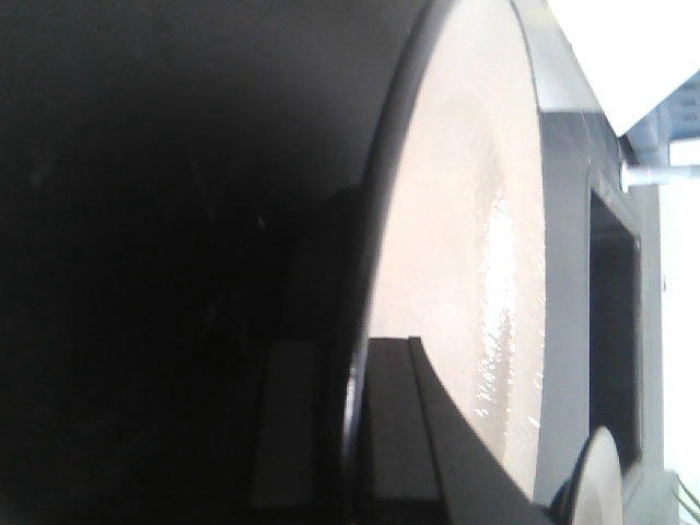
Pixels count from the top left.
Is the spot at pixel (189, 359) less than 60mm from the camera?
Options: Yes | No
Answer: No
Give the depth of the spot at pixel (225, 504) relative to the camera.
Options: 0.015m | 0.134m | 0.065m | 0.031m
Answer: 0.065m
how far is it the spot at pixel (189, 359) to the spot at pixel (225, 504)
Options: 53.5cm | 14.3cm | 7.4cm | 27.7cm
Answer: 7.4cm
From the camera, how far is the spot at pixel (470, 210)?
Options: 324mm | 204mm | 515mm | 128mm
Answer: 204mm
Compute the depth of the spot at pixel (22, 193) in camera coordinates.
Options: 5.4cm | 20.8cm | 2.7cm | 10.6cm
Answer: 10.6cm
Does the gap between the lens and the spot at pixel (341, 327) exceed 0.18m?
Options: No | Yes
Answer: No
